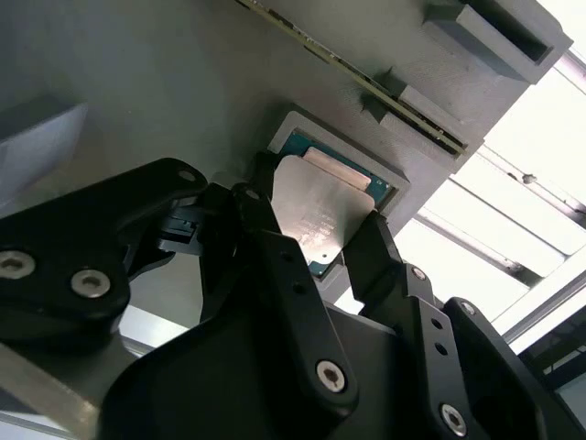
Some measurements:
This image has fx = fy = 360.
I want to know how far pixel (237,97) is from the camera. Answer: Pixel (237,97) appears at a camera distance of 0.139 m.
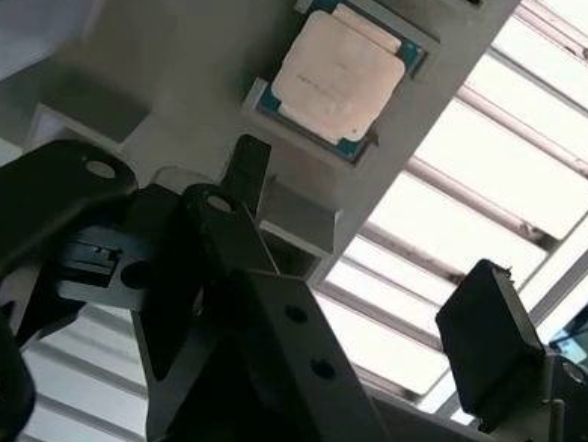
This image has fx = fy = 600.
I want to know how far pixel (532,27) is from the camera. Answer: Pixel (532,27) appears at a camera distance of 0.242 m.
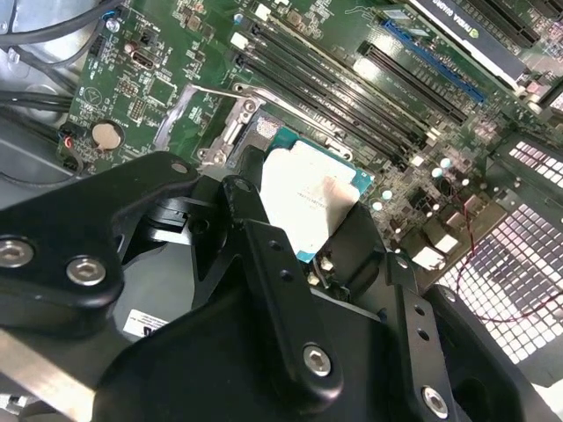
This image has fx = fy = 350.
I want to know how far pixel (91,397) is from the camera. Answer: Pixel (91,397) appears at a camera distance of 0.054 m.
